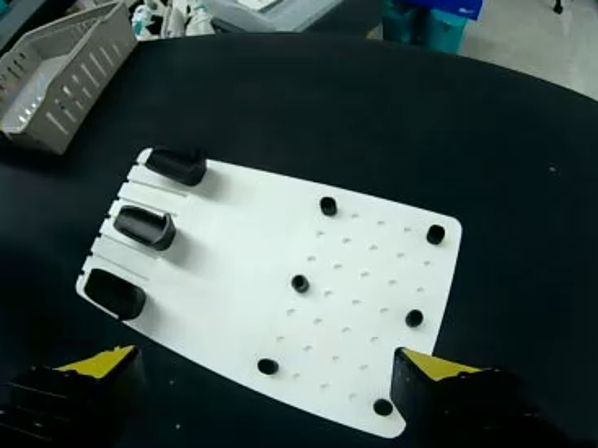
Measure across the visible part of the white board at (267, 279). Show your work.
True span ~ 15.7 cm
Edge pixels: (231, 378), (304, 181)
Apparent span = sqrt((304 - 231)**2 + (378 - 181)**2) = 210 px
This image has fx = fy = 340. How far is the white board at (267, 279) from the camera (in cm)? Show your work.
Distance from the camera = focal length * true span / apparent span = 340 * 15.7 / 210 = 25.4 cm
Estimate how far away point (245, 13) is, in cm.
50.6
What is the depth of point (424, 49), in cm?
30.4
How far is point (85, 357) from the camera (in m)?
0.265
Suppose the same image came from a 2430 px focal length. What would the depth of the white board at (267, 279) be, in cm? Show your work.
Distance from the camera = focal length * true span / apparent span = 2430 * 15.7 / 210 = 181.7 cm
